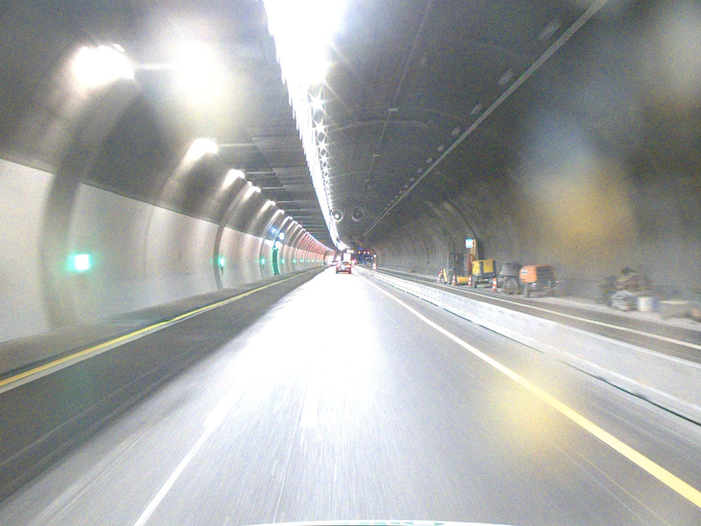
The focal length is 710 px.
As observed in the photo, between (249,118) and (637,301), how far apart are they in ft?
43.9

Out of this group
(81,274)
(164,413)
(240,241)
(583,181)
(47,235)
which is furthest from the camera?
(240,241)

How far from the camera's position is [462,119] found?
31930 mm

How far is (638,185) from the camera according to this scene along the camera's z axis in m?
24.2

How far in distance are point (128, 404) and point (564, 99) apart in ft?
65.2

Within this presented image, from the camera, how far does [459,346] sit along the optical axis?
42.6 ft

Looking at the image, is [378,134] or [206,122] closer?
[206,122]

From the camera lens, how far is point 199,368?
9.96 meters

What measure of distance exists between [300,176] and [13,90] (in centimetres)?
2166

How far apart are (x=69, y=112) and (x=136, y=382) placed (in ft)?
21.3

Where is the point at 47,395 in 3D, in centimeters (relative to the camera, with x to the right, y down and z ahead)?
(-337, 141, 789)

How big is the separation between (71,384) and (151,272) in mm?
13929

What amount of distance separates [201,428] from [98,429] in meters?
0.91

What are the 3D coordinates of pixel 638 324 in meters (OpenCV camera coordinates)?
(7.20, 1.46, 17.68)

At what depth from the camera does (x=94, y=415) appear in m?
6.88

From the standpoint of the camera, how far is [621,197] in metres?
26.1

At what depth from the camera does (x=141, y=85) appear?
1527 centimetres

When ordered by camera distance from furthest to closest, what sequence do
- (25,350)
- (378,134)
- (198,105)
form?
(378,134) > (198,105) > (25,350)

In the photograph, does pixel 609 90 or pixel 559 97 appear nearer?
pixel 609 90

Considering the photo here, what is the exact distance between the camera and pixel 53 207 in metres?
14.6

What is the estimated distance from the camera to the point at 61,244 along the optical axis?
15173mm

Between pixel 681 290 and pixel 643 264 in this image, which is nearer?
pixel 681 290

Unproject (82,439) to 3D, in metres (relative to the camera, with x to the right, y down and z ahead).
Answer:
(-2.30, 1.45, 6.09)
